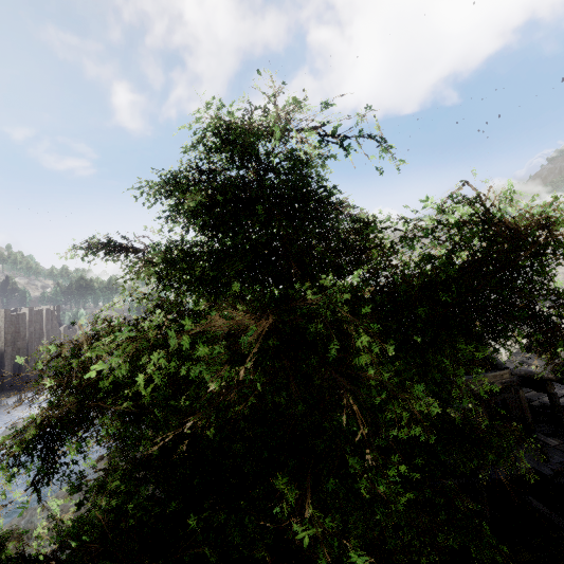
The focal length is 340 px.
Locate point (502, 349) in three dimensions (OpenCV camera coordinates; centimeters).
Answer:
(2867, 872, 4511)

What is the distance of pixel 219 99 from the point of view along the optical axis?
470 cm

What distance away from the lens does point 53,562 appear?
162 inches

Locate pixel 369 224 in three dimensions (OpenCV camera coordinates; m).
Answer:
(2.99, -1.99, 11.65)

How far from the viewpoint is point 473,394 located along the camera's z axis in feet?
52.9

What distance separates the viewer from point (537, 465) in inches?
544

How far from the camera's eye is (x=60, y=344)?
788 centimetres

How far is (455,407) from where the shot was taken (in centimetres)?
498

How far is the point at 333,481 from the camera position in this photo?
2667 mm

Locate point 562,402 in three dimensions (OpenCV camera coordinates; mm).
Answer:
(18649, 7977, 23168)

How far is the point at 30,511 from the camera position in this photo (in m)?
15.4

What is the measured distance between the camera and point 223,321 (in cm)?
292
